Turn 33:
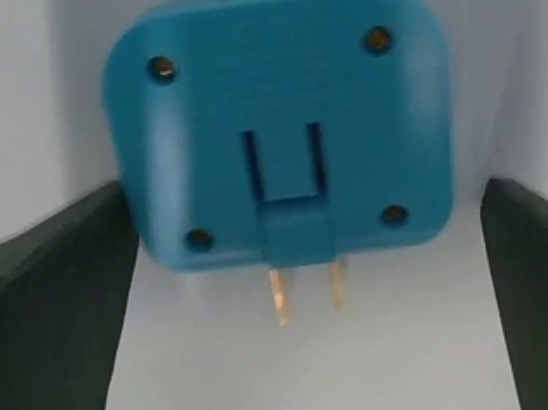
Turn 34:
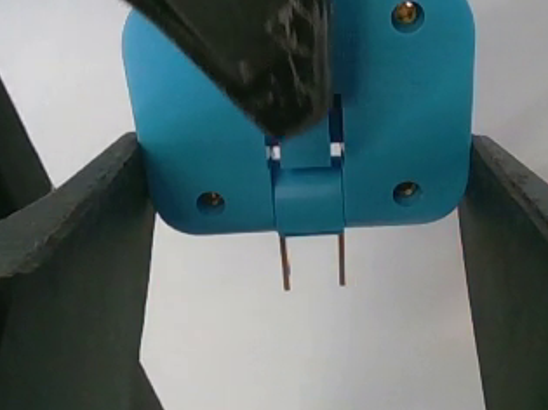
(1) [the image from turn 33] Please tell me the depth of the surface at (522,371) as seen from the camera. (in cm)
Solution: Roughly 12.3 centimetres from the viewpoint.
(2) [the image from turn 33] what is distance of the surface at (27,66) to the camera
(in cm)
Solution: 16.1 centimetres, roughly.
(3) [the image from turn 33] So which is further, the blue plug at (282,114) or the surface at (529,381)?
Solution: Looks like the blue plug at (282,114).
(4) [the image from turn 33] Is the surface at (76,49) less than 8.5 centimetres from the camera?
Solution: nope
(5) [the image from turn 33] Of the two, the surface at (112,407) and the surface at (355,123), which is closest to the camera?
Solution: Should be the surface at (355,123).
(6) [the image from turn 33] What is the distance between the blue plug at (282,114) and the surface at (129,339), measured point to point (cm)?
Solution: Approximately 8.4 centimetres.
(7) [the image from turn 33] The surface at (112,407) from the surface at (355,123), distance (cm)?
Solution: Roughly 11.3 centimetres in a straight line.
